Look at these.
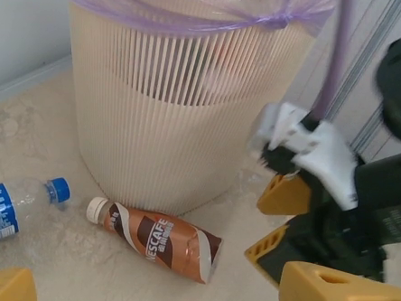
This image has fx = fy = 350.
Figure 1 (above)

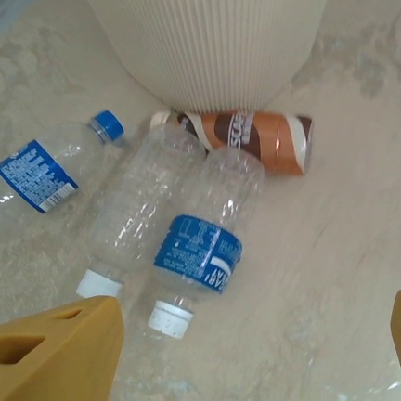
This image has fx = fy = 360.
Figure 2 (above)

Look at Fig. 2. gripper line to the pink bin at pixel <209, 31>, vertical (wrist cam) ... Up 2.0 in.
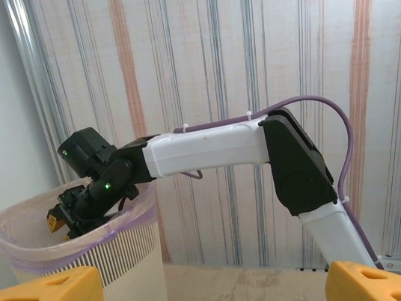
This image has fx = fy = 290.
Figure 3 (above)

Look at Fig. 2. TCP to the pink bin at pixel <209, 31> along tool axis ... 8.7 in.
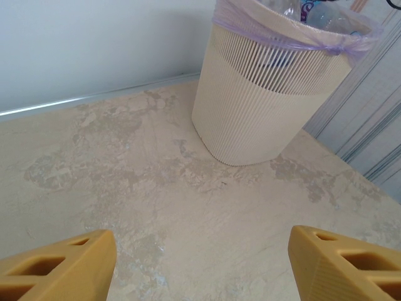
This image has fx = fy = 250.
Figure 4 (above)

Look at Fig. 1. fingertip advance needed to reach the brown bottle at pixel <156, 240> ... 9.2 in.
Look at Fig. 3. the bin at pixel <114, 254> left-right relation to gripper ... Left.
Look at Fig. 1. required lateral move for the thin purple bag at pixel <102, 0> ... Left.
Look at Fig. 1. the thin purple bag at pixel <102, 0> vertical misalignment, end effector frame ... Up 2.2 in.
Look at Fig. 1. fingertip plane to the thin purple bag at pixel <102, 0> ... 9.9 in.
